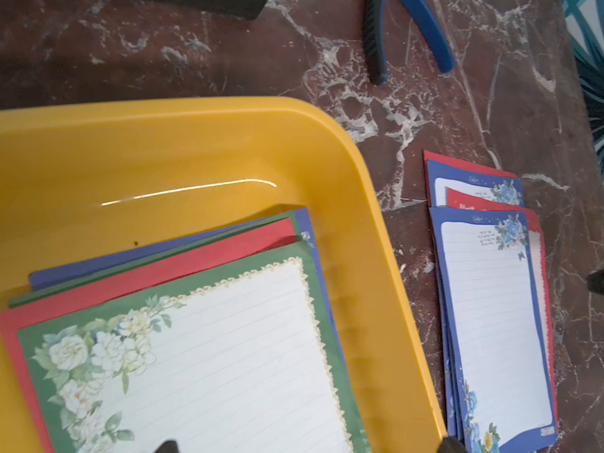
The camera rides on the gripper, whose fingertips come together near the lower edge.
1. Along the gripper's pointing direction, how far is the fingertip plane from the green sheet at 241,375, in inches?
4.2 in
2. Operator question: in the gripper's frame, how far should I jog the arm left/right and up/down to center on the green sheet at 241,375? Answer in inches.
1.7 in to the left and 3.2 in down
